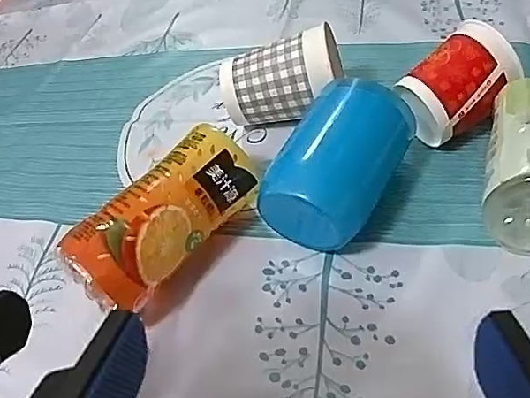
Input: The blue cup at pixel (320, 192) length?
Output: Approx. 11 centimetres.
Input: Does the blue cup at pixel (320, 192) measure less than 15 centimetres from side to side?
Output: Yes.
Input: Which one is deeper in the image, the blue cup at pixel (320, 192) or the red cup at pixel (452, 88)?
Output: The red cup.
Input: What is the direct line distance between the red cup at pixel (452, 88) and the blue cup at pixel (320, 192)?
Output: Approx. 12 centimetres.
